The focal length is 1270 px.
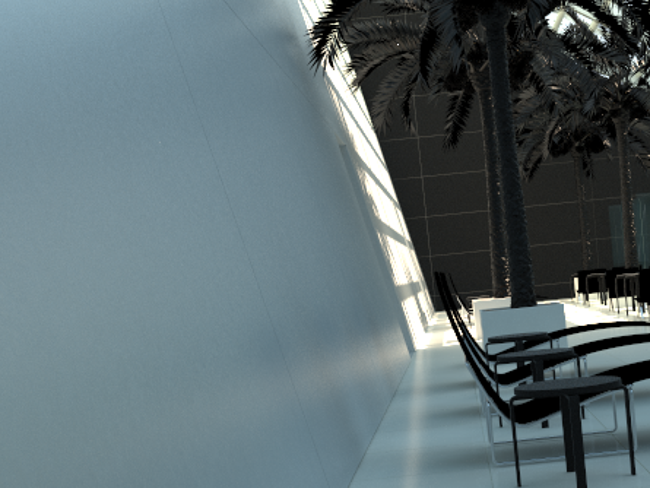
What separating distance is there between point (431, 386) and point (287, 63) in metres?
3.59

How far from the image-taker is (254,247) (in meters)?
6.78

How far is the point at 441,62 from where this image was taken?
20321 mm

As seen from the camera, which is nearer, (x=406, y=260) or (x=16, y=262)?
(x=16, y=262)

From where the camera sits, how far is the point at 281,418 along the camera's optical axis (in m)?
5.73

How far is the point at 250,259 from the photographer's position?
6.50 meters

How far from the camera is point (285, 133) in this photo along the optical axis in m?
10.7

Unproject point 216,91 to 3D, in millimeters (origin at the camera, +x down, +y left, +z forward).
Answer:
(-835, 590, 7465)

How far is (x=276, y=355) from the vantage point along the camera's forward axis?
245 inches

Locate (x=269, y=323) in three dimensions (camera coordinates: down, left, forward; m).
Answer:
(0.40, 0.27, 6.36)

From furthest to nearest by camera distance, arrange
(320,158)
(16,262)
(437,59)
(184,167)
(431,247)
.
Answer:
1. (431,247)
2. (437,59)
3. (320,158)
4. (184,167)
5. (16,262)

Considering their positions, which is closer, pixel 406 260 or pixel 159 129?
pixel 159 129

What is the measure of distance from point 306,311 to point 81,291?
14.9 ft

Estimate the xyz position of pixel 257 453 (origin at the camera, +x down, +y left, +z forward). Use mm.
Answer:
(810, 263, 4935)

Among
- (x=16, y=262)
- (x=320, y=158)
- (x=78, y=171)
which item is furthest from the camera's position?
(x=320, y=158)

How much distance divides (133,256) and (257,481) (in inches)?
42.7

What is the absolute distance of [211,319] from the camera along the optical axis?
16.4ft

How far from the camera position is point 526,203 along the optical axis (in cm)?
4005

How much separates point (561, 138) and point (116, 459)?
34.1 meters

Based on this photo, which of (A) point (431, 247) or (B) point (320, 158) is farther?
(A) point (431, 247)

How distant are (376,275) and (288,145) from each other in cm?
583

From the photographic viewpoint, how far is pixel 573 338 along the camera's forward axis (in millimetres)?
18717

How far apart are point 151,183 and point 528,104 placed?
79.7 ft
